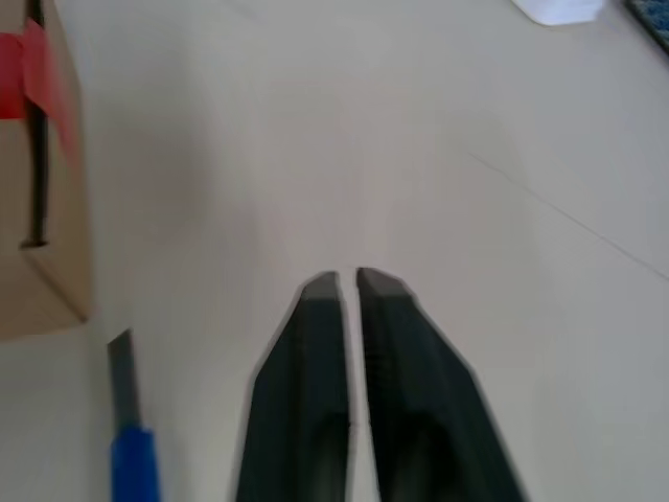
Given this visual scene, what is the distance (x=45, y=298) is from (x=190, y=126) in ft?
0.372

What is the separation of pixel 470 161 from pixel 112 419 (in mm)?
233

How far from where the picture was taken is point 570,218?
25.6 cm

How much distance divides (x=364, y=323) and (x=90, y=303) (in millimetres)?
126

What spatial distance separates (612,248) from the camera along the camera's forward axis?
0.818 feet

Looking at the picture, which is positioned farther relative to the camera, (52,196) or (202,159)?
(202,159)

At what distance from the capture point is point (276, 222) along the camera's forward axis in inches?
7.78

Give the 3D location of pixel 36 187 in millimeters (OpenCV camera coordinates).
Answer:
(-87, -18, 122)

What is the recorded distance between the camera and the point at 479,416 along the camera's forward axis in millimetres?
61

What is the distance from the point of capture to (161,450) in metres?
0.140

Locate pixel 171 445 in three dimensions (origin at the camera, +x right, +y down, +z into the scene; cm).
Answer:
(-5.4, 6.7, 14.2)

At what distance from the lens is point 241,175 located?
207mm

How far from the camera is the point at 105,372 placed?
0.149 meters

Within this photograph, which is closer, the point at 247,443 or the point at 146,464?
the point at 247,443

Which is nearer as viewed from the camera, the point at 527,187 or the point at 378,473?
the point at 378,473

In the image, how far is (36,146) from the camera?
0.128 meters

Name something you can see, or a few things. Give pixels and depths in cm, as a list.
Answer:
- cutter [131,451]: 13.3 cm

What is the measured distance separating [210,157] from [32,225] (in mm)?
101
